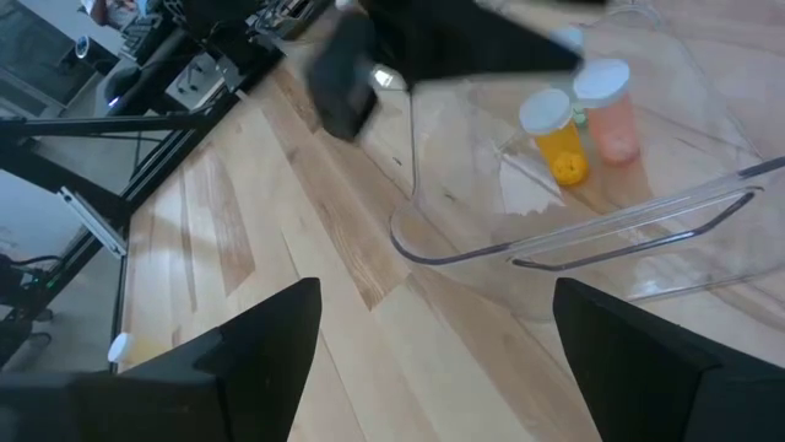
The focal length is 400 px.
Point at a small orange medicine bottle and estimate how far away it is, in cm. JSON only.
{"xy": [546, 109], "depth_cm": 21.9}
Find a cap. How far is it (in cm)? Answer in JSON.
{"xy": [124, 341], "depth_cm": 36.5}
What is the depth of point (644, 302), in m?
0.20
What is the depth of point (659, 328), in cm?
7.3
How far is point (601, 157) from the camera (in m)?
0.25
